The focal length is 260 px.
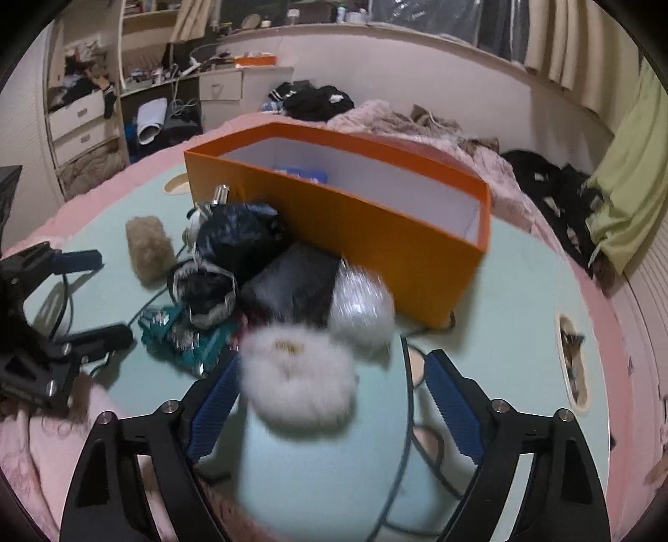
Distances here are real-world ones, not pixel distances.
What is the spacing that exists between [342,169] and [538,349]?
256 millimetres

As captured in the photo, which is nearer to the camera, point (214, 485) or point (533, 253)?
point (214, 485)

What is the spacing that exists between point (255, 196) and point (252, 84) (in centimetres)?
152.9

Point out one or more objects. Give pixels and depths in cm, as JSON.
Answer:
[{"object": "white fluffy pouf", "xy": [299, 377], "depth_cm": 10.4}]

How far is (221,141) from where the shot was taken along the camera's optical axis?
229 mm

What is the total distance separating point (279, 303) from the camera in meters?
0.131

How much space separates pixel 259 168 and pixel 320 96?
1.319m

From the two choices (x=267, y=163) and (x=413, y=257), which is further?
(x=267, y=163)

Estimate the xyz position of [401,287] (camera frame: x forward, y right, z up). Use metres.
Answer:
(0.156, 0.043, -0.003)

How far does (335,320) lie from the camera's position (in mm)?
128

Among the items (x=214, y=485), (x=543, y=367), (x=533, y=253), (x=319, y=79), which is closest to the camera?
(x=214, y=485)

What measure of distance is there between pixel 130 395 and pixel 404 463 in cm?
15.7

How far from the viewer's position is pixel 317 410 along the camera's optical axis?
99 millimetres

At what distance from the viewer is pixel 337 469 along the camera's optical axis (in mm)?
99

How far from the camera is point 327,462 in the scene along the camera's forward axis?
0.101 meters

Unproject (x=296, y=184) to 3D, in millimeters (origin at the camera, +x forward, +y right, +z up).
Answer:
(148, -22, 60)

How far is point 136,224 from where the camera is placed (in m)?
0.160

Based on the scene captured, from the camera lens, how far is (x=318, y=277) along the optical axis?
146mm
